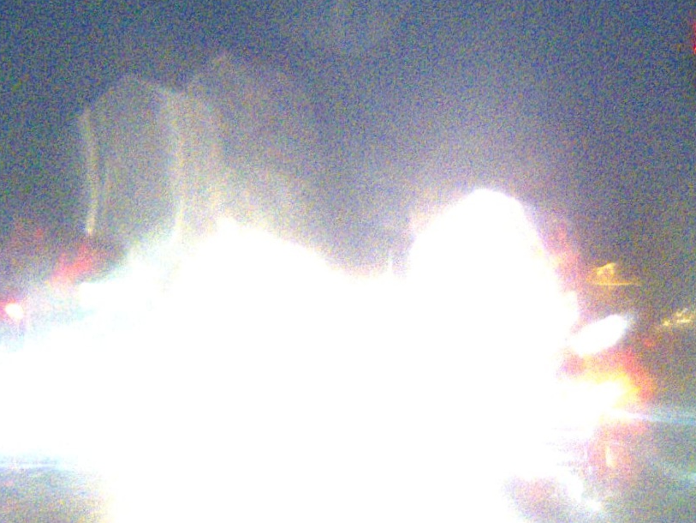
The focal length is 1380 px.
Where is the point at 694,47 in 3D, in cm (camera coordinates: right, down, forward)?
(547, -323, 2156)

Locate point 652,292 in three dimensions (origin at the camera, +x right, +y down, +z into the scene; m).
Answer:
(14.48, 1.38, 64.71)

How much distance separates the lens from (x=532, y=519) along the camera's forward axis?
39.0ft

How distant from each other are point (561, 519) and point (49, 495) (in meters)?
4.91

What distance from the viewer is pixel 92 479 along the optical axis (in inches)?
575

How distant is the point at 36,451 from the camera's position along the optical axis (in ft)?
60.2

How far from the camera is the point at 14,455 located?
17.6 meters

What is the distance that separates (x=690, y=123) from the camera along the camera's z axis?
2158cm

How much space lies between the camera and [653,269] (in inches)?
2535

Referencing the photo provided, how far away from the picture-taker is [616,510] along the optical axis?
11.9m

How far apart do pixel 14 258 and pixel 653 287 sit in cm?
4165

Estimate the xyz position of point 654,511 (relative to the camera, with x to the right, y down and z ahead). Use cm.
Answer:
(270, 210, 1192)

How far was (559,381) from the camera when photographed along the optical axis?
39.9ft

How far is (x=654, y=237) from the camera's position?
211ft
